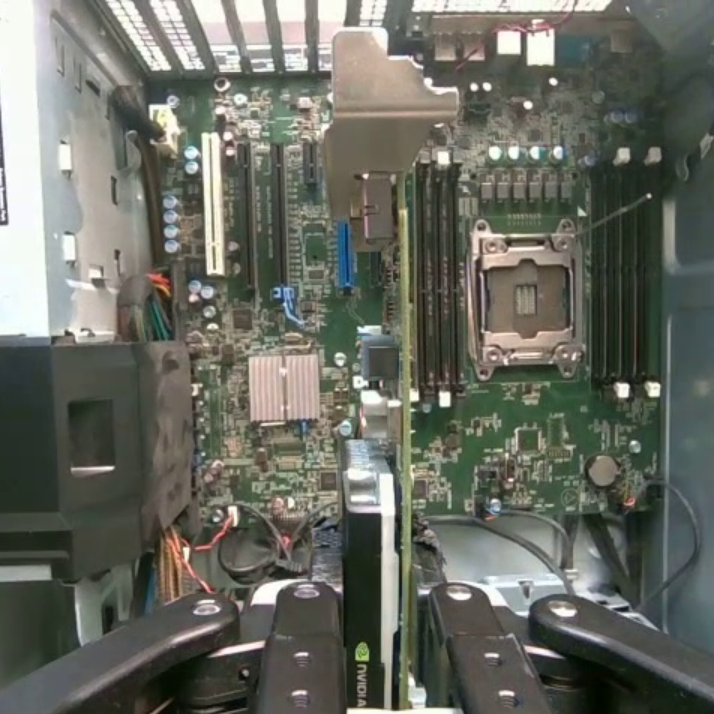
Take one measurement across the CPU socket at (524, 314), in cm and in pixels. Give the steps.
Actual size: about 8.4 cm
Edges: (523, 235), (526, 365)
Size in the image = sqrt((526 - 523)^2 + (365 - 235)^2) = 130 px
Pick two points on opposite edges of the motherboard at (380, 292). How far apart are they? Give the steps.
Actual size: about 31.3 cm
Edges: (175, 309), (659, 270)
Size in the image = sqrt((659 - 175)^2 + (309 - 270)^2) = 486 px
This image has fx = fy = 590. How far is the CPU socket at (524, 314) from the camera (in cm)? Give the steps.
Depth = focal length * actual size / size in the image = 590 * 8.4 / 130 = 38.1 cm
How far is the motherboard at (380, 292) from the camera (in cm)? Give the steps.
Depth = focal length * actual size / size in the image = 590 * 31.3 / 486 = 38.0 cm
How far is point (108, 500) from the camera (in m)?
0.254
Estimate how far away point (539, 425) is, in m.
0.389
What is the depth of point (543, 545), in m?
0.406
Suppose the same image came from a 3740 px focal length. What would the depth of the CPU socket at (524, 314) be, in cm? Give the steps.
Depth = focal length * actual size / size in the image = 3740 * 8.4 / 130 = 241.7 cm
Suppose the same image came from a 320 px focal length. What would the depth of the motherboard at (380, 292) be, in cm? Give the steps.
Depth = focal length * actual size / size in the image = 320 * 31.3 / 486 = 20.6 cm
